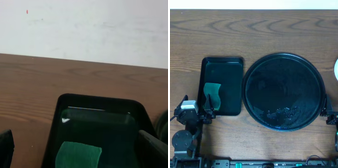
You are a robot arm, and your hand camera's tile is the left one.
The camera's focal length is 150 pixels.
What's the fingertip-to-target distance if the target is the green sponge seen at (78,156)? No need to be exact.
15 cm
